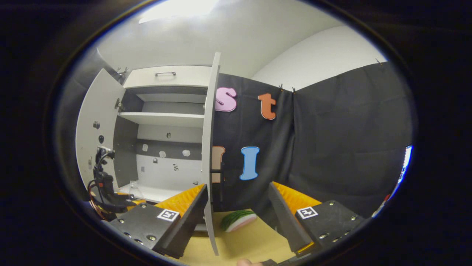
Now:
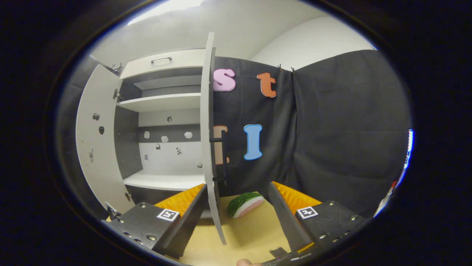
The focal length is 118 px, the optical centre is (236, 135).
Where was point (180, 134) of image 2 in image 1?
[178, 151]
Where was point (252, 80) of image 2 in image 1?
[253, 101]
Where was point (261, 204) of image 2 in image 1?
[254, 221]
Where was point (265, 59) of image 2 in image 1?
[266, 78]
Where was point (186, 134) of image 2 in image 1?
[183, 152]
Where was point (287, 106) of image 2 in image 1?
[285, 129]
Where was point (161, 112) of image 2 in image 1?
[161, 127]
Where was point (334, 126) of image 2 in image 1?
[330, 148]
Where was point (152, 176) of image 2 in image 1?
[147, 188]
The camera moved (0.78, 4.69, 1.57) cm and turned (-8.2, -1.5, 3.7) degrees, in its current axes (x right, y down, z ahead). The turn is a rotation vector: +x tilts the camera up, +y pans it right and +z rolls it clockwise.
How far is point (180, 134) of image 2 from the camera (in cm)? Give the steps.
Match in image 1: (178, 151)
Lens distortion: too large to triangulate
Estimated depth ≈ 69.3 cm
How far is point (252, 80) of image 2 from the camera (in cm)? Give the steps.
Match in image 1: (253, 101)
Lens distortion: too large to triangulate
Estimated depth ≈ 86.9 cm
